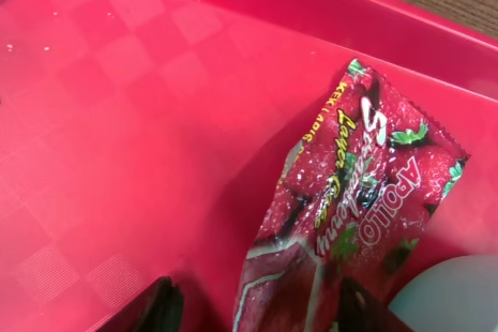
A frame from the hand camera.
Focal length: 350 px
Prompt: How far is the red wrapper at (345, 225) laterally from where the fingertips are? I need it in inches.
Response: It's 1.0 in to the right.

Prompt: By how much should the gripper move forward to bring its tips level with the red wrapper at (345, 225)? I need it in inches.
Response: Still 0.6 in.

